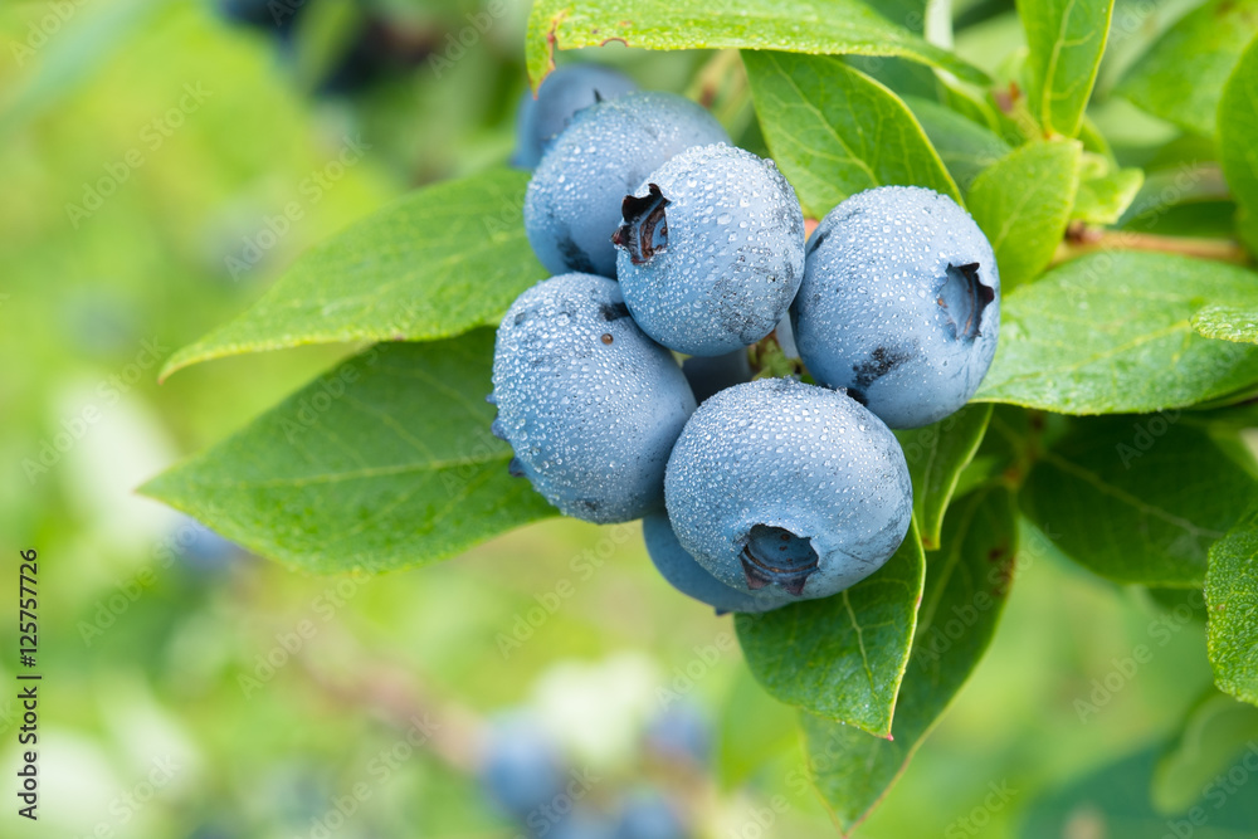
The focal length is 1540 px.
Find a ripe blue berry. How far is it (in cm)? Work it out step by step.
Pixel: (586, 400)
Edge pixels: (549, 279), (624, 521)
Span in pixels = sqrt((624 - 549)**2 + (521 - 279)**2) = 253 px
Physical span ~ 1.6 cm
Distance from the camera = focal length * physical span / span in pixels = 1540 * 1.6 / 253 = 9.7 cm
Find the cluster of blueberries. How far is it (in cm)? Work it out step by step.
Pixel: (708, 303)
Edge pixels: (520, 115), (905, 533)
Span in pixels = sqrt((905 - 520)**2 + (533 - 115)**2) = 568 px
Physical span ~ 3.6 cm
Distance from the camera = focal length * physical span / span in pixels = 1540 * 3.6 / 568 = 9.8 cm
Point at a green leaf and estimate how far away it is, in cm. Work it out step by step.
Pixel: (365, 466)
Edge pixels: (146, 492), (501, 443)
Span in pixels = sqrt((501 - 146)**2 + (492 - 443)**2) = 358 px
Physical span ~ 2.8 cm
Distance from the camera = focal length * physical span / span in pixels = 1540 * 2.8 / 358 = 12.0 cm
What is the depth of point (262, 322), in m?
0.114
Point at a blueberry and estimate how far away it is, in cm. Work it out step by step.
Pixel: (788, 489)
Edge pixels: (669, 467), (911, 512)
Span in pixels = sqrt((911 - 669)**2 + (512 - 467)**2) = 246 px
Physical span ~ 1.5 cm
Distance from the camera = focal length * physical span / span in pixels = 1540 * 1.5 / 246 = 9.4 cm
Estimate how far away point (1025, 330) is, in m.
0.104
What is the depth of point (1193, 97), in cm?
12.4
